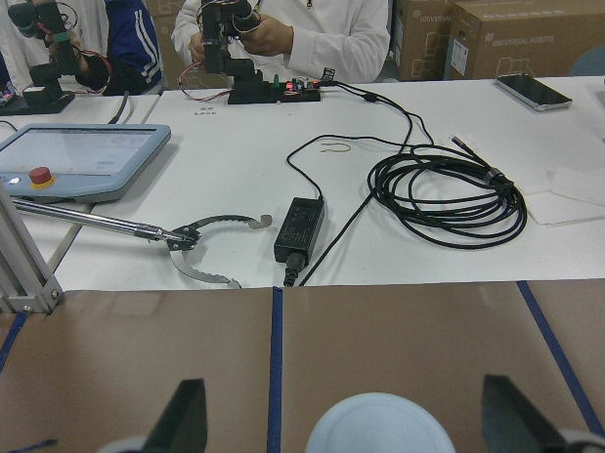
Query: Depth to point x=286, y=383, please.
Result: The camera is 15 inches from point x=286, y=383.
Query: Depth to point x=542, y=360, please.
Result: The camera is 15 inches from point x=542, y=360.
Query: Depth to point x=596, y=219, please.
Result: The camera is 25 inches from point x=596, y=219.
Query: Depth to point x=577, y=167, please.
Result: The camera is 28 inches from point x=577, y=167.
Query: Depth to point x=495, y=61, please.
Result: The camera is 91 inches from point x=495, y=61.
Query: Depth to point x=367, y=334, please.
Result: The camera is 16 inches from point x=367, y=334.
